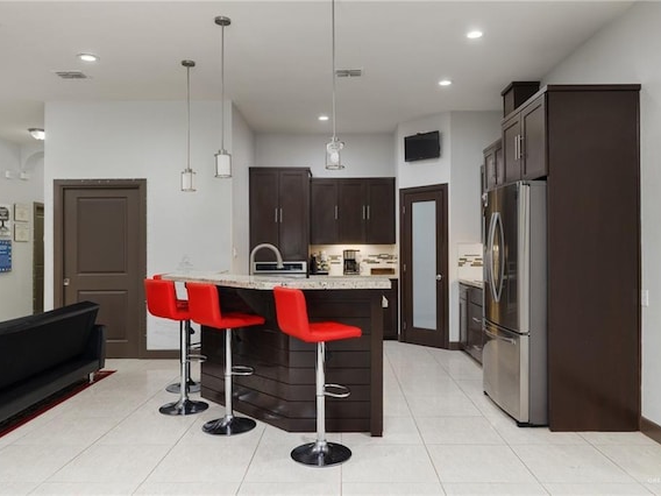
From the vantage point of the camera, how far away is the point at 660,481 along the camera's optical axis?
109 inches

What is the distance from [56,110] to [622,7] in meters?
6.10

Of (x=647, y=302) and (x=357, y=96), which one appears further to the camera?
(x=357, y=96)

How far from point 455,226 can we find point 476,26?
2957mm

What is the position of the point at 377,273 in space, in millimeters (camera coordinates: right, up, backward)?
(756, -400, -7710)

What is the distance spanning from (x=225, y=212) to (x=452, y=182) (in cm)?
300

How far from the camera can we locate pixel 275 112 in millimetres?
6579

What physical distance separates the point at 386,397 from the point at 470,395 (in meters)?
0.80

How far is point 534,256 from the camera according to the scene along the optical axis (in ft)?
11.9

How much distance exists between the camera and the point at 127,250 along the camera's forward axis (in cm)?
610

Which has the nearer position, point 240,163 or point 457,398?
point 457,398

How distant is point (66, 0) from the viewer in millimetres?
3645

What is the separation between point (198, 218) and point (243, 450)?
3.40 metres

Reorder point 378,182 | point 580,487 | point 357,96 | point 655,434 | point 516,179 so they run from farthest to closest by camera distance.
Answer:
point 378,182, point 357,96, point 516,179, point 655,434, point 580,487

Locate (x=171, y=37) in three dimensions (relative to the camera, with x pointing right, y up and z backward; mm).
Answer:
(-1386, 1835, -4262)

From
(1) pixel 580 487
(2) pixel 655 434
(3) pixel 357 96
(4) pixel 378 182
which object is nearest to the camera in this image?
(1) pixel 580 487

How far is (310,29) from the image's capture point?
4.09m

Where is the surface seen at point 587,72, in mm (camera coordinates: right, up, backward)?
(2301, 1570, -4281)

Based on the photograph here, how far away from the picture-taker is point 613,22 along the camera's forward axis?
3832mm

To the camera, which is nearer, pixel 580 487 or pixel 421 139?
pixel 580 487

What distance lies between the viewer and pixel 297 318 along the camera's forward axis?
2943 mm

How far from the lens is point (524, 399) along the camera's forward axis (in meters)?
3.65

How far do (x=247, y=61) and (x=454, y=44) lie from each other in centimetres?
198
